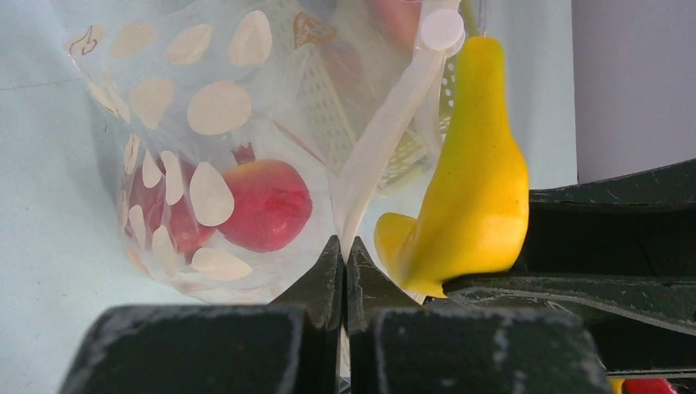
Input: Seen from the camera, which is farther off, the red fruit seen at 267,205 or the surface at 554,240?
Output: red fruit seen at 267,205
Input: Seen from the camera, which is farther off, the surface at 134,213 or the surface at 639,175?
Output: surface at 134,213
Input: Seen from the camera, which is farther off, the surface at 77,144 or the surface at 517,226?
Output: surface at 77,144
